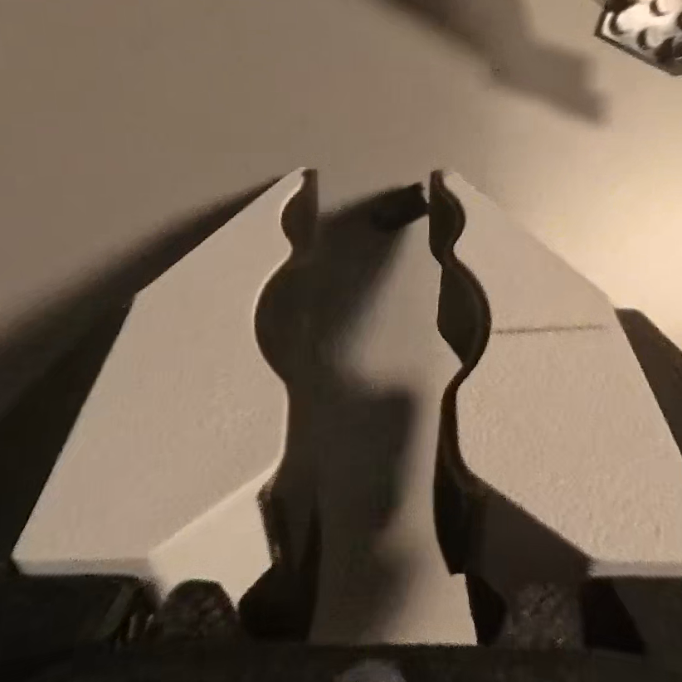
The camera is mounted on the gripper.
Input: I want to know how far the tan table at pixel [11, 2] is from the point at [288, 367].
Output: 10.5 cm
Input: Who's closer to the camera, the plate at pixel [648, 28] or the point at [119, 568]?
Output: The point at [119, 568]
Input: the point at [373, 236] further than 7.2 cm from cam
Output: Yes
